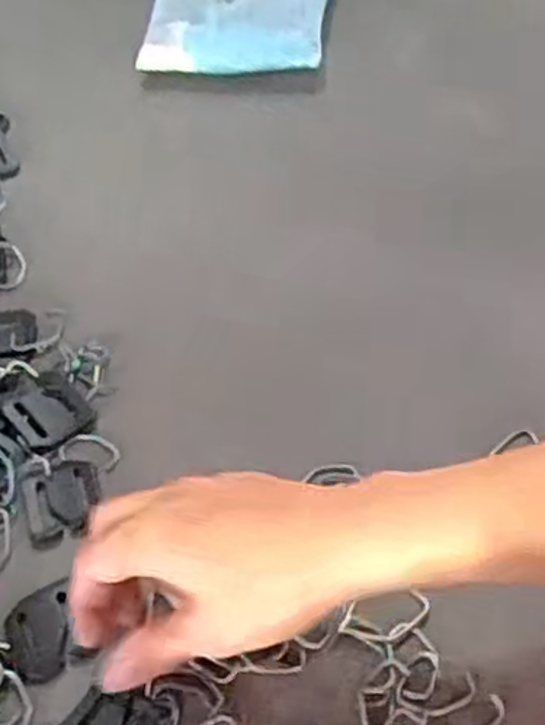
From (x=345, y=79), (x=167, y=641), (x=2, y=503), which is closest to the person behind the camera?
(x=167, y=641)

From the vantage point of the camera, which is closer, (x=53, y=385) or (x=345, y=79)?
(x=53, y=385)

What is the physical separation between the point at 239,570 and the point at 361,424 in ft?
0.567

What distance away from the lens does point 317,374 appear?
479mm

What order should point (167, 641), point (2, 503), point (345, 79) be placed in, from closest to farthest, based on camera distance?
1. point (167, 641)
2. point (2, 503)
3. point (345, 79)

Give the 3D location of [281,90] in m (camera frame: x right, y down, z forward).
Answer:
(0.008, -0.173, 0.612)

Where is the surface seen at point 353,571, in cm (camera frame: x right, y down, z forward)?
(2.8, 7.1, 30.9)

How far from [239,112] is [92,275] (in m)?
0.156

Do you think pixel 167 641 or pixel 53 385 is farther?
pixel 53 385

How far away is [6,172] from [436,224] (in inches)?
10.50

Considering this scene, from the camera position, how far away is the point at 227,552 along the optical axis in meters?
0.321

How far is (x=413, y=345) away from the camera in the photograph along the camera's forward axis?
0.485 m

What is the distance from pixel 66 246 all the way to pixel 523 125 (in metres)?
0.288

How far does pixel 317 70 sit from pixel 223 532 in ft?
1.242

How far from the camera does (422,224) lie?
601 millimetres

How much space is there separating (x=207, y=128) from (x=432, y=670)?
1.244 feet

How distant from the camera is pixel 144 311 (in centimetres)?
50.3

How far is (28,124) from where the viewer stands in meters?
0.624

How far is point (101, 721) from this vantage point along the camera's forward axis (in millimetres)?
376

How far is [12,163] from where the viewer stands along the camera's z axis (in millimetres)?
601

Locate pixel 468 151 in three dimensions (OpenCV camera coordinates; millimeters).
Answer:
(125, -133, 586)

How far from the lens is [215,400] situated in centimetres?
46.8

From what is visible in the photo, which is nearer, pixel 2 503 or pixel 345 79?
pixel 2 503
